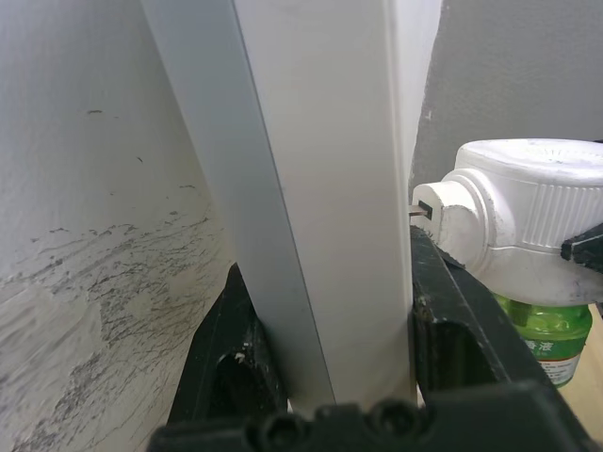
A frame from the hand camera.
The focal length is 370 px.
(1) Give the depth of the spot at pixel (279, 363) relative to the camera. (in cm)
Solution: approximately 7.2 centimeters
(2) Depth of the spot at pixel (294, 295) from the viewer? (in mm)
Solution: approximately 62 millimeters
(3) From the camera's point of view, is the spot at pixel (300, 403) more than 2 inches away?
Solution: yes
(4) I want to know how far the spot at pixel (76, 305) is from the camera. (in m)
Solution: approximately 0.097 meters
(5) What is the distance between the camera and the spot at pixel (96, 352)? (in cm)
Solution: approximately 11.0 centimeters
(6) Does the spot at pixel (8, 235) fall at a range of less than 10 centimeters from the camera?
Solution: yes
